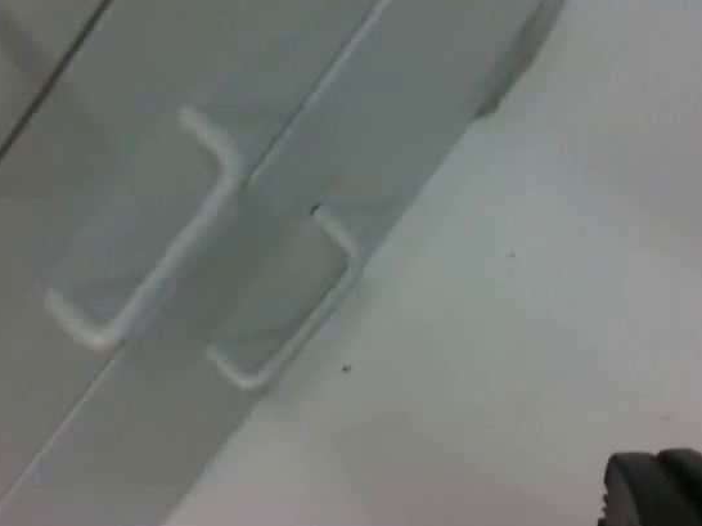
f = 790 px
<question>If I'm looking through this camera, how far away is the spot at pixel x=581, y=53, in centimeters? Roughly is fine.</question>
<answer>It's about 31 centimeters away.</answer>
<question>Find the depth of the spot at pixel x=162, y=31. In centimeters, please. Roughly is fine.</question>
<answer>20 centimeters.</answer>
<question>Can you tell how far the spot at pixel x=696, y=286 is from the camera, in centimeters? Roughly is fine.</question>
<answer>About 27 centimeters.</answer>
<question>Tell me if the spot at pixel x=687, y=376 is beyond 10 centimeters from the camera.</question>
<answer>yep</answer>
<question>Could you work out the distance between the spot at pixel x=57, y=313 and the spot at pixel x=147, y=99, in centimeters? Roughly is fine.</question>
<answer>roughly 7 centimeters</answer>
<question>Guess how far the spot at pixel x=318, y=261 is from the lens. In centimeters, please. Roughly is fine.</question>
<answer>I'd say 31 centimeters.</answer>
